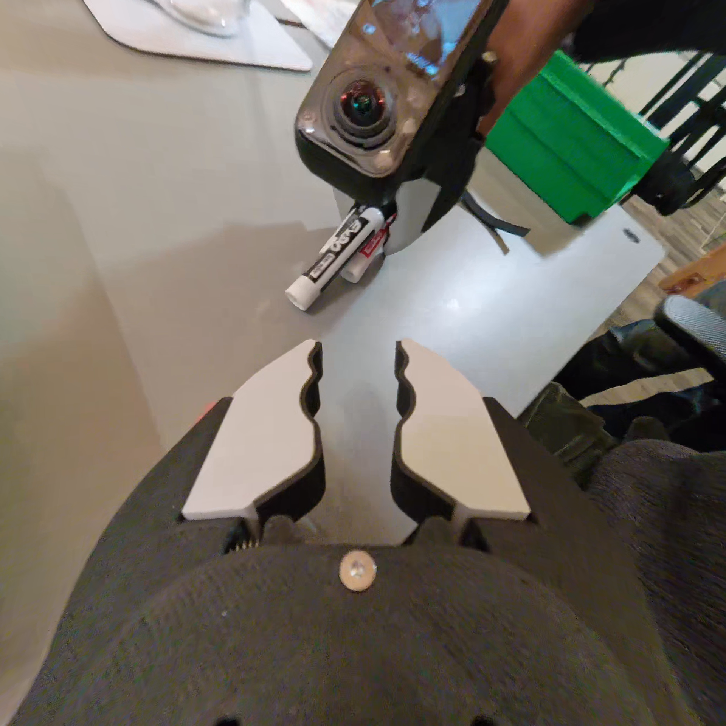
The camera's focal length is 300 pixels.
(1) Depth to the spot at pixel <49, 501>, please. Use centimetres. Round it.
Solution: 13 centimetres
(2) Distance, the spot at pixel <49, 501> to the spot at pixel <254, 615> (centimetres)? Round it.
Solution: 15 centimetres
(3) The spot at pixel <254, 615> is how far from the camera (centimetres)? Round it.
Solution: 5 centimetres
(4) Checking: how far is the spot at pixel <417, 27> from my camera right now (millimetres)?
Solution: 101 millimetres
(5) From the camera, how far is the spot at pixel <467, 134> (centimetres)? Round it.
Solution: 16 centimetres
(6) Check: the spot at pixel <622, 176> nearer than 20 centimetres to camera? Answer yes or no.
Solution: No
